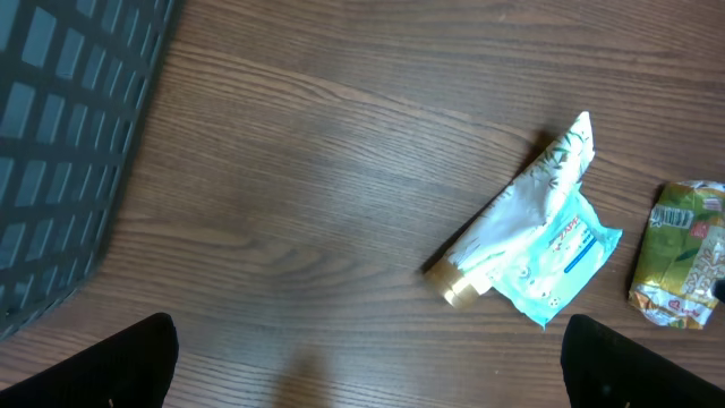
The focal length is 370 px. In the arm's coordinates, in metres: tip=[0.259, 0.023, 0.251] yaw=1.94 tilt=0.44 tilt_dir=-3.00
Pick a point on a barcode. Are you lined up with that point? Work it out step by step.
Barcode: at (675, 217)
Where the gripper would land: (334, 233)
Offset right in the picture ≈ 0.335 m
Offset up in the picture ≈ 0.018 m
Picture right, in the arm's axes = (cos(yaw), sin(yaw)) = (cos(1.94), sin(1.94)) = (-0.361, 0.933)
Picture up, in the arm's axes = (-sin(yaw), cos(yaw)) = (-0.933, -0.361)
Move = offset right × picture right + offset up × picture up = 0.335 × (-0.361, 0.933) + 0.018 × (-0.933, -0.361) = (-0.138, 0.306) m
Target = tip + move = (0.259, 0.023) + (-0.138, 0.306) = (0.121, 0.329) m
Length of the move = √((-0.138)² + 0.306²) = 0.336 m
Lined up (within 0.02 m)? 0.336 ≥ 0.02, so no
